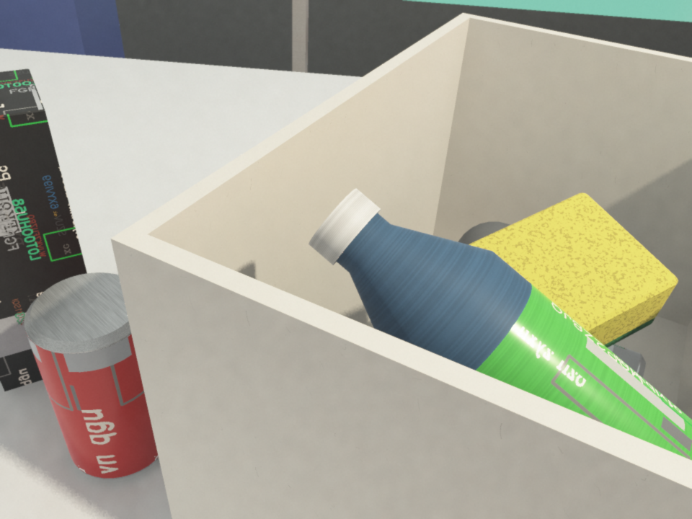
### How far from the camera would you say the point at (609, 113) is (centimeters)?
approximately 47.6 cm

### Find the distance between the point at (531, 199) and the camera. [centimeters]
approximately 54.5 cm

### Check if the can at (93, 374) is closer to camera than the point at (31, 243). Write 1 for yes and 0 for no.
1

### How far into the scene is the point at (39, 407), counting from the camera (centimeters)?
approximately 43.4 cm

